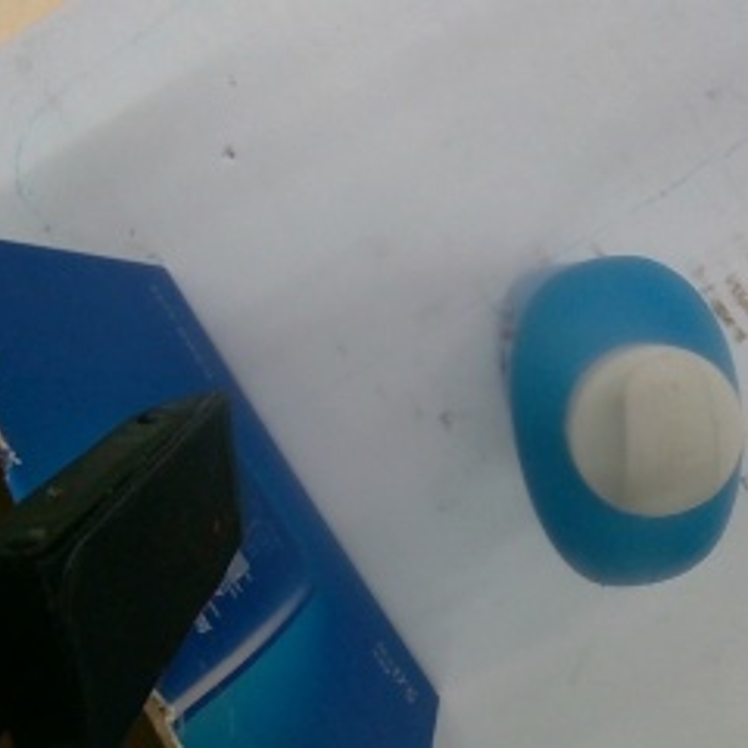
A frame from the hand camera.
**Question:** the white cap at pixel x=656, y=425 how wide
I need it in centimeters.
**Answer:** 3.2 cm

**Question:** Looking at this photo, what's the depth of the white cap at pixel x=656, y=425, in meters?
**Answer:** 0.118 m

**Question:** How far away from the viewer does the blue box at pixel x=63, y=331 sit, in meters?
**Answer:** 0.208 m

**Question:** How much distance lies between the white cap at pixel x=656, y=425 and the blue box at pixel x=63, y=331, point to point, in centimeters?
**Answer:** 18.3 cm

